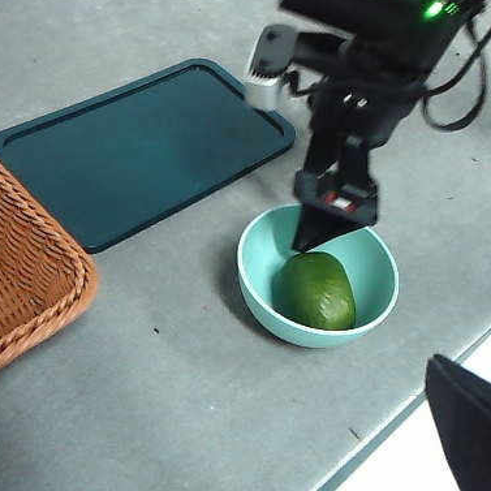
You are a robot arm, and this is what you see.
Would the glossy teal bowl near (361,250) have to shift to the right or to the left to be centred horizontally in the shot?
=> left
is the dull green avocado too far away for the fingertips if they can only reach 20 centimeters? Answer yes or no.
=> yes
